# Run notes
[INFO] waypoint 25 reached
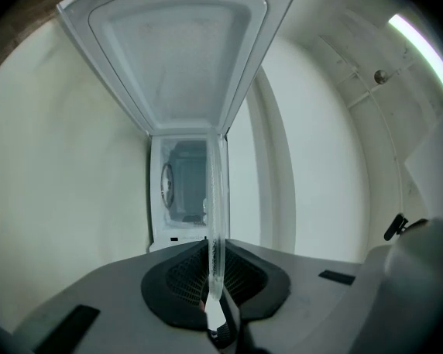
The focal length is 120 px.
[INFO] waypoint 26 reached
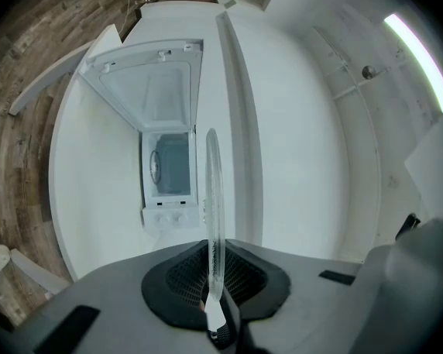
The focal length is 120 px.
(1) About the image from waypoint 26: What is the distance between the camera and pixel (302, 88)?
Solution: 1.075m
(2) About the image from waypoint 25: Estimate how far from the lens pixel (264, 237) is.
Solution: 0.724m
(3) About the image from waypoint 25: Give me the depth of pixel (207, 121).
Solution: 0.298m
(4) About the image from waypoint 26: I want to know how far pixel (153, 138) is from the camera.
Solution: 0.496m
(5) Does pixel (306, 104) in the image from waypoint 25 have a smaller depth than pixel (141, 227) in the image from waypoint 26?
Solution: no
